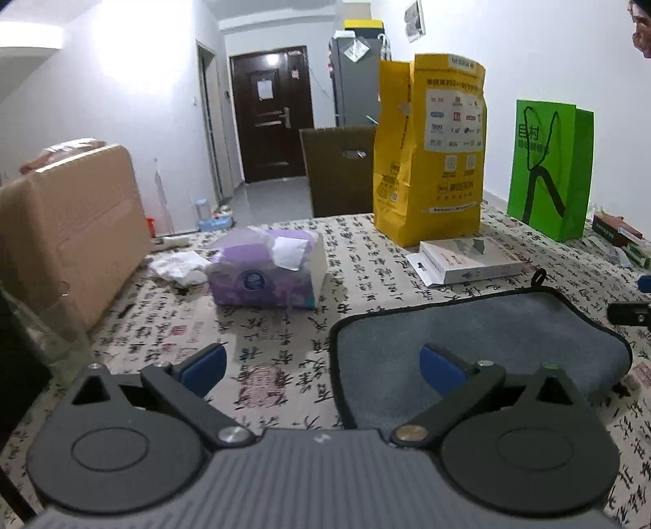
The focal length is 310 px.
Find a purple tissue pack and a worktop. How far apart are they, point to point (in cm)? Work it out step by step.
Purple tissue pack: at (269, 273), depth ≈ 33.4 cm
Worktop: at (366, 261), depth ≈ 45.3 cm
Difference across the image ≈ 12.6 cm
Depth difference = 45.3 - 33.4 = 11.9 cm
Straight-line distance = √(difference across the image² + depth difference²) = √(12.6² + 11.9²) = 17.3 cm
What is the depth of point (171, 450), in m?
0.048
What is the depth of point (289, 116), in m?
4.037
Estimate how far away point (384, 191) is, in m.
0.501
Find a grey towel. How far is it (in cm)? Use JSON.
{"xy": [480, 338], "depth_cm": 26.4}
